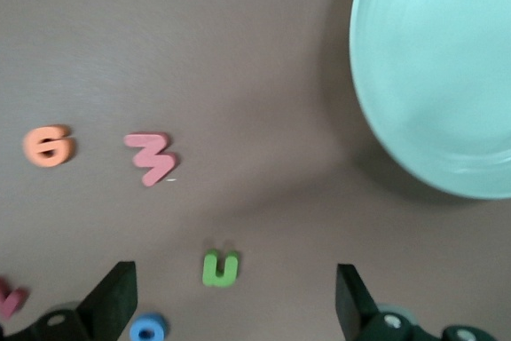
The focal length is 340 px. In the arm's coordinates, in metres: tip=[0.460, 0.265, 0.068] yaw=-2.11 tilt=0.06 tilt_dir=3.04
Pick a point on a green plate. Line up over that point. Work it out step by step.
Green plate: pixel (448, 17)
Where the gripper would land: (242, 215)
Error right in the image: about 0.130 m
Error up in the image: about 0.128 m
Image right, in the arm's axes = (cos(yaw), sin(yaw)) = (cos(-2.11), sin(-2.11)) = (-0.513, -0.858)
Image up, in the arm's axes = (-sin(yaw), cos(yaw)) = (0.858, -0.513)
Move = error right * image right + error up * image up = 0.130 * (-0.513, -0.858) + 0.128 * (0.858, -0.513) = (0.043, -0.177) m
New position = tip + move = (0.460, 0.265) + (0.043, -0.177) = (0.503, 0.088) m
Distance to move = sqrt(0.043^2 + (-0.177)^2) = 0.182 m
Already lined up (within 0.02 m)? 0.182 >= 0.02, so no
